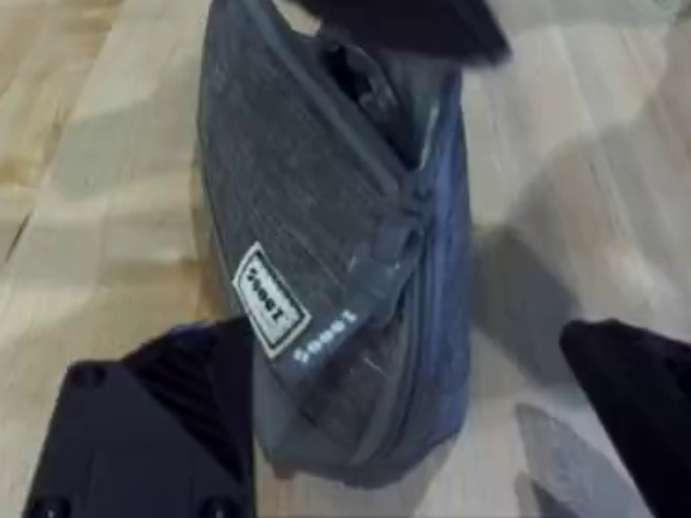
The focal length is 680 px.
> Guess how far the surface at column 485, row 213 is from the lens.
~329 mm
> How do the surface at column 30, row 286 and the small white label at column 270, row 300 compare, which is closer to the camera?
the small white label at column 270, row 300
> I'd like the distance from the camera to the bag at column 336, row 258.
~202 mm
